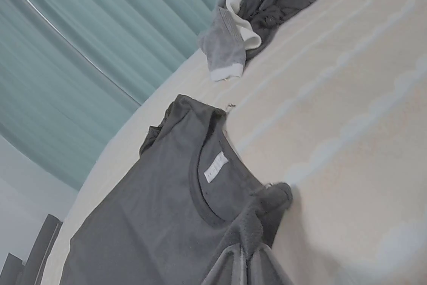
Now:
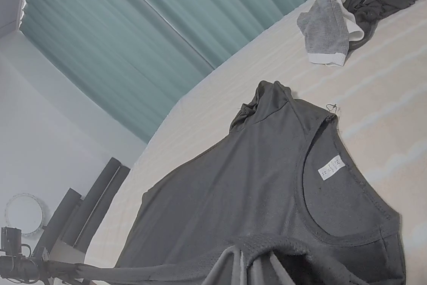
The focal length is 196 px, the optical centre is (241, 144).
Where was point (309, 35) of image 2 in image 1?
[207, 52]
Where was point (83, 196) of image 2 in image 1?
[24, 261]
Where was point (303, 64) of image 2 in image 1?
[207, 84]
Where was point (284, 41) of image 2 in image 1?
[196, 66]
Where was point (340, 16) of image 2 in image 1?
[232, 24]
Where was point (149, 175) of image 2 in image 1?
[74, 229]
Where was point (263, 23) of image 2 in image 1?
[185, 54]
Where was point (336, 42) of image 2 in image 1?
[232, 53]
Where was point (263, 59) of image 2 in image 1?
[177, 87]
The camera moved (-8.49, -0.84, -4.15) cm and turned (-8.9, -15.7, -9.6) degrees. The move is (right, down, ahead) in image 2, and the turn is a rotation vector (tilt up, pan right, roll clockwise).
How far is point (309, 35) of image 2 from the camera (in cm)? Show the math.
In image 1: (207, 52)
Lens distortion: too large to triangulate
Depth ≈ 40.7 cm
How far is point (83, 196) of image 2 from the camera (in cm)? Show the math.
In image 1: (24, 261)
Lens distortion: too large to triangulate
Depth ≈ 185.8 cm
